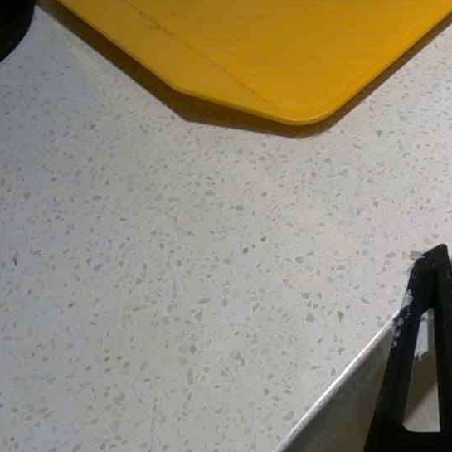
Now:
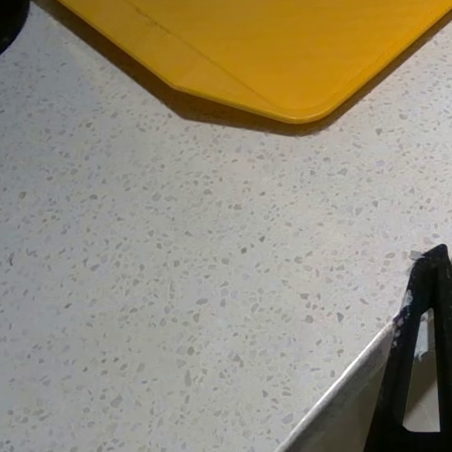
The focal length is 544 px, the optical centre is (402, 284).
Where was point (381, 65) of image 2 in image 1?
[381, 68]
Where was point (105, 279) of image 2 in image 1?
[108, 278]
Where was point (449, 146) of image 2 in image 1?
[448, 147]
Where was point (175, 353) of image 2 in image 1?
[177, 352]
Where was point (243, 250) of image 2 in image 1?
[244, 250]
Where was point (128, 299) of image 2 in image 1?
[131, 298]
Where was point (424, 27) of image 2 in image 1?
[424, 30]
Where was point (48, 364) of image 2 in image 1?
[52, 362]
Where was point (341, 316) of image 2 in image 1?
[341, 315]
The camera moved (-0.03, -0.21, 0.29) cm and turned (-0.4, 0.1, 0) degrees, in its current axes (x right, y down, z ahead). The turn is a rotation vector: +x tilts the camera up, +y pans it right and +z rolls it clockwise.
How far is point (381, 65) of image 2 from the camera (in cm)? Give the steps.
Match in image 1: (381, 68)
Lens distortion: small
With the camera's turn undone = (381, 68) rotated by (0.4, -0.1, 0) degrees = (380, 64)
Parallax in x = 380 - 381 = -1 px, too small to triangulate
Depth ~ 31.8 cm
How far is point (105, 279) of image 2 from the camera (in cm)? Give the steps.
Match in image 1: (108, 278)
Lens distortion: small
With the camera's turn undone = (108, 278) rotated by (0.4, -0.1, 0) degrees = (107, 274)
Parallax in y = 274 - 279 = -5 px, too small to triangulate
Depth ~ 27.6 cm
